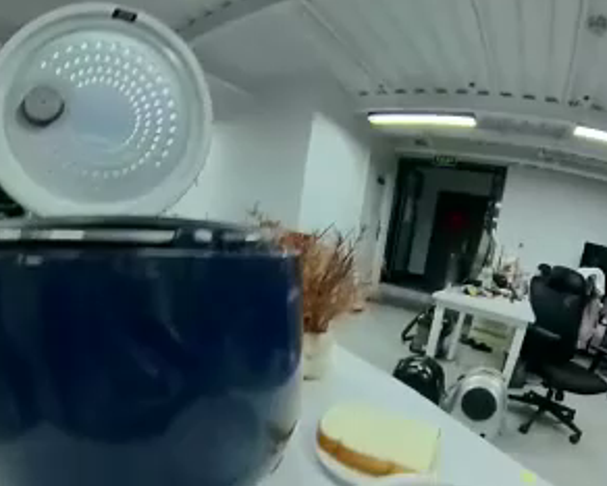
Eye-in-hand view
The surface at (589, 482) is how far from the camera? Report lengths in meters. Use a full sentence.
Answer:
The image puts the surface at (589, 482) at a depth of 0.94 m.
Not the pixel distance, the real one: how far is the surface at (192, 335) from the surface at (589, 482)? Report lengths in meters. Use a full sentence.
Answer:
From the surface at (192, 335) to the surface at (589, 482) it is 2.15 m.
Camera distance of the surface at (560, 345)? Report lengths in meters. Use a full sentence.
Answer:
The range from the camera to the surface at (560, 345) is 1.69 m.
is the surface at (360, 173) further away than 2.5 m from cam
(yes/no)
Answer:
Yes.
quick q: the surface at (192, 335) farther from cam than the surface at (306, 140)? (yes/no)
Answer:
No.
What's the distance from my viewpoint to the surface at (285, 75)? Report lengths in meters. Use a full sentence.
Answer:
The surface at (285, 75) appears at a camera distance of 3.81 m.
